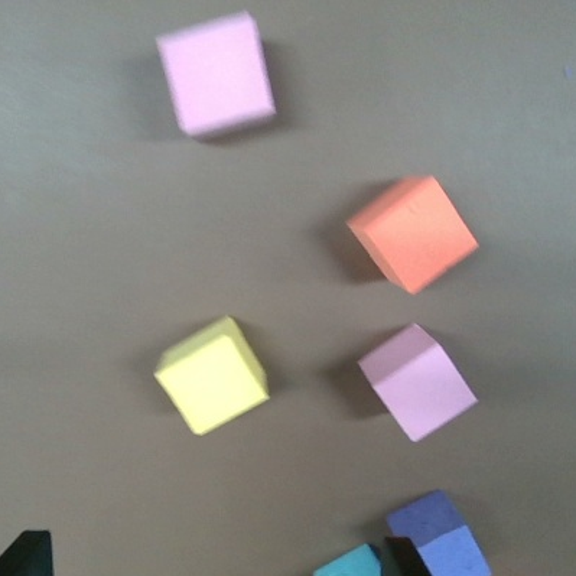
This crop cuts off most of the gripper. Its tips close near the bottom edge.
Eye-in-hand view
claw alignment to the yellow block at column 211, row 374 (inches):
0.9 to the left; 0.9 up
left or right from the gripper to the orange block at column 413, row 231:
right
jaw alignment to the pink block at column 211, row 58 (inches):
0.7 to the left; 9.3 up
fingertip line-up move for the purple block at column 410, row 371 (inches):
5.1 to the right; 1.0 up
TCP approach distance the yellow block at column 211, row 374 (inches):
10.4
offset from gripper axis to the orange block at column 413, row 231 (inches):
4.9 to the right; 5.0 up
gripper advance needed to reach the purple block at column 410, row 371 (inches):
10.5
